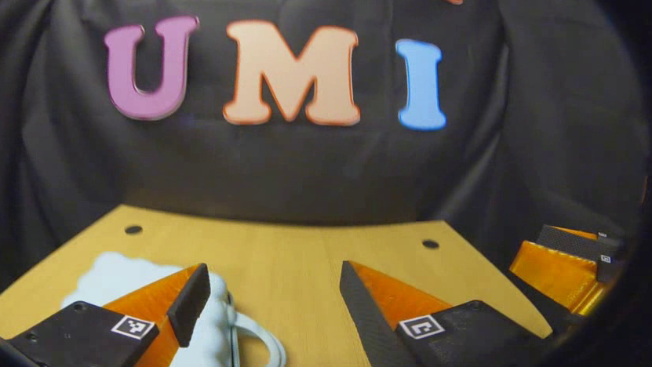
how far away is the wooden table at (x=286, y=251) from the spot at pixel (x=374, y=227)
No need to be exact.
0.30 m.

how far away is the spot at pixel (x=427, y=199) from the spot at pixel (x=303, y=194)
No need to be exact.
0.43 m.

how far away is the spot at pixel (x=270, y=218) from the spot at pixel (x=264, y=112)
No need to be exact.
0.36 m.

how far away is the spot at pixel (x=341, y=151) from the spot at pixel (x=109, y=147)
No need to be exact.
0.71 m.

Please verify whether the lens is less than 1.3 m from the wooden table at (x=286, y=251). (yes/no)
Yes.

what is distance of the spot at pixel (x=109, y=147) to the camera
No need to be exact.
0.55 m.

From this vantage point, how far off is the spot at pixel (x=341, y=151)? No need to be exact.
0.69 m.

